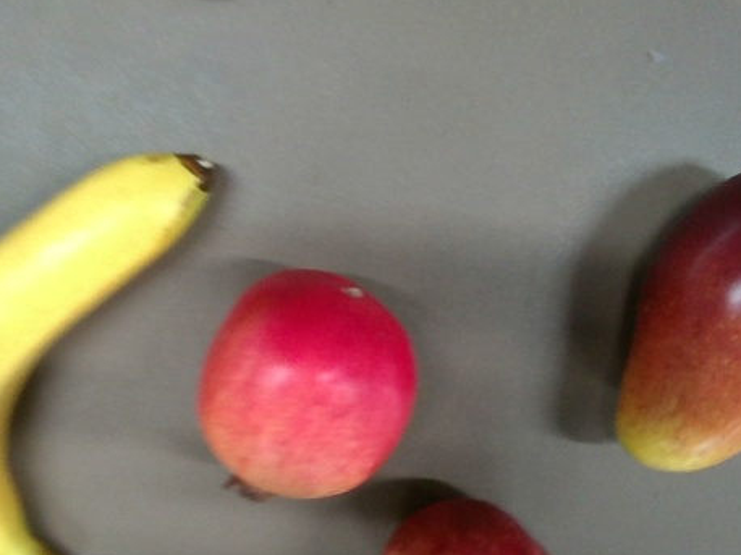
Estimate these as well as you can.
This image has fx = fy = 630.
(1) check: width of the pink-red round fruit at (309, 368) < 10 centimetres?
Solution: yes
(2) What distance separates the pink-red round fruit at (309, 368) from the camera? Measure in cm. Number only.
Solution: 18.9
